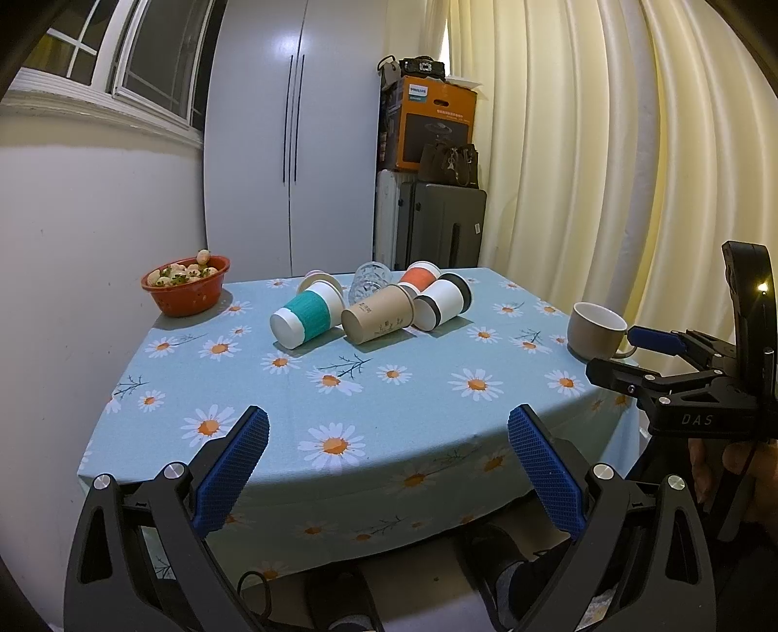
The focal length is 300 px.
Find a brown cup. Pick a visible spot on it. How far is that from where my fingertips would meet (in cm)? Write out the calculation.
Where the fingertips would meet: pixel (389, 403), depth: about 13.1 cm
Brown cup: pixel (387, 310), depth: about 40.7 cm
Forward = object depth - fingertip depth = 40.7 - 13.1 = 27.6 cm
Right of the fingertips: about -0.3 cm
Down from the fingertips: about -5.5 cm
Distance = sqrt(forward^2 + right^2 + down^2) = sqrt(27.6^2 + (-0.3)^2 + (-5.5)^2) = 28.1 cm
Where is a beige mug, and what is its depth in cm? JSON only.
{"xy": [595, 330], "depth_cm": 36.6}
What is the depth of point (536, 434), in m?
0.087
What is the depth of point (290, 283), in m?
0.615
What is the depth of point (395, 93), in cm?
125.4
